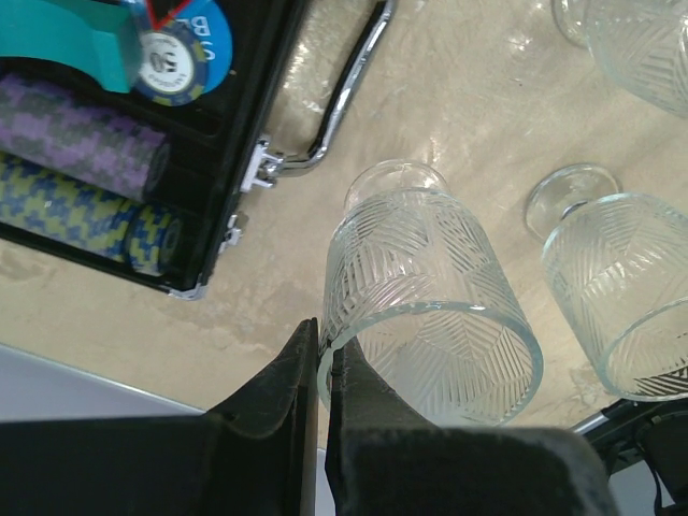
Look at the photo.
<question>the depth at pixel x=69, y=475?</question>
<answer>0.030 meters.</answer>
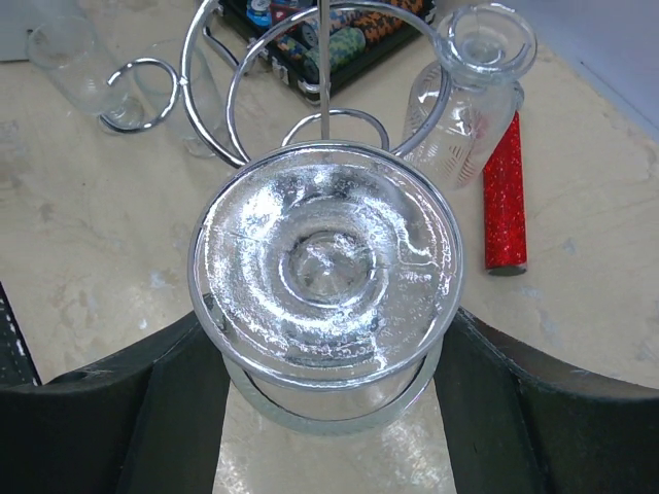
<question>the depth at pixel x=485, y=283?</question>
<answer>0.417 meters.</answer>
